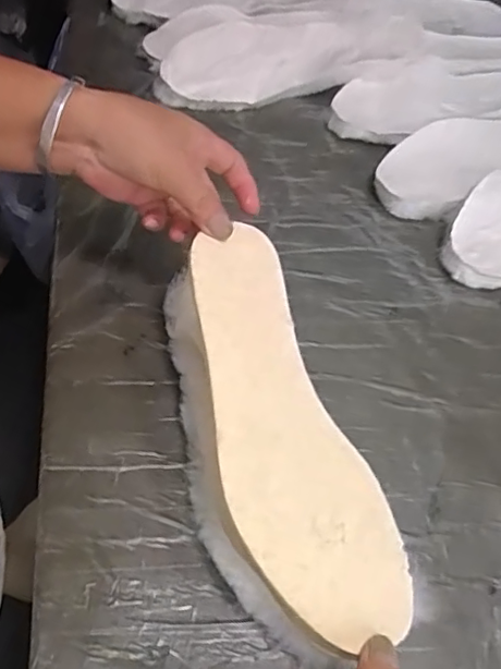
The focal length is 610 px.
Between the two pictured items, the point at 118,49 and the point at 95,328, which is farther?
the point at 118,49

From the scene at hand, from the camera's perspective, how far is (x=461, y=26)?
77.9 centimetres

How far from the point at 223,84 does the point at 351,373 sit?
35.0cm

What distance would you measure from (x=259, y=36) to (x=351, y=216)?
23.1cm

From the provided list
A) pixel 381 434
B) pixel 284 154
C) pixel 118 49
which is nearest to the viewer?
pixel 381 434

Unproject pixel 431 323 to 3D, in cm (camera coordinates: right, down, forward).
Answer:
(14.0, -0.8, 52.3)

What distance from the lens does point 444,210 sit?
0.583m

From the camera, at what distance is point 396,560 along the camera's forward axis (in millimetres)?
355

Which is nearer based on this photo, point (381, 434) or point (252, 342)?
point (252, 342)

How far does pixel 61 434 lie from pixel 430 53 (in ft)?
1.833

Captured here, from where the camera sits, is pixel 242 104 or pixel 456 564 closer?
pixel 456 564

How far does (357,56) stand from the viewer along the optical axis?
662mm

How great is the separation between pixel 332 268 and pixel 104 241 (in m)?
0.195

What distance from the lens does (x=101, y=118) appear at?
14.83 inches

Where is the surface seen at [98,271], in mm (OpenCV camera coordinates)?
(-124, -50, 482)

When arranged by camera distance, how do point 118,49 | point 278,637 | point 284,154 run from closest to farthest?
point 278,637 → point 284,154 → point 118,49

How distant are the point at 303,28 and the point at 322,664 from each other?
59.6 cm

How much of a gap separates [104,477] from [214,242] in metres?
0.173

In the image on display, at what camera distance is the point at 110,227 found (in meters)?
0.518

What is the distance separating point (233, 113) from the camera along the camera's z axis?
2.078ft

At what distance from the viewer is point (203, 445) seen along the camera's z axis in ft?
1.313

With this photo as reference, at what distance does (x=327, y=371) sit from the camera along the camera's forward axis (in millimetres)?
477

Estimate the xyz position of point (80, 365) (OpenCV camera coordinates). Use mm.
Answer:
(-126, 23, 432)
